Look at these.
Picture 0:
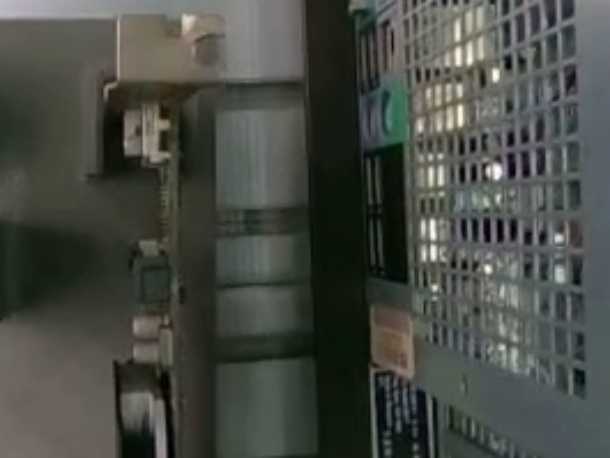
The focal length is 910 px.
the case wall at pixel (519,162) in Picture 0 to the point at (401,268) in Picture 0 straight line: 7.5 centimetres
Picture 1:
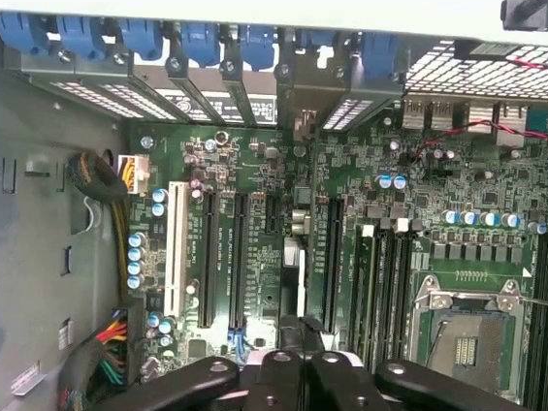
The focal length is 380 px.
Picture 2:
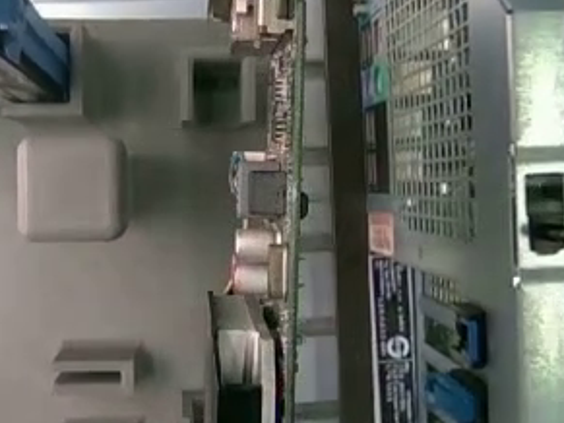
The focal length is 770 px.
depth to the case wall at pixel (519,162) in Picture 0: 17.7 centimetres
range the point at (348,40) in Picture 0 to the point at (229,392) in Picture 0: 11.4 centimetres
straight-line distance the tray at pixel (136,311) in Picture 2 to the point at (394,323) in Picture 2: 11.7 centimetres
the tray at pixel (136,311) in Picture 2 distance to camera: 34.7 centimetres
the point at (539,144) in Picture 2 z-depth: 19.4 centimetres
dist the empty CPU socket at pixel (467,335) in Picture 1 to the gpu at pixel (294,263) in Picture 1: 15.0 centimetres
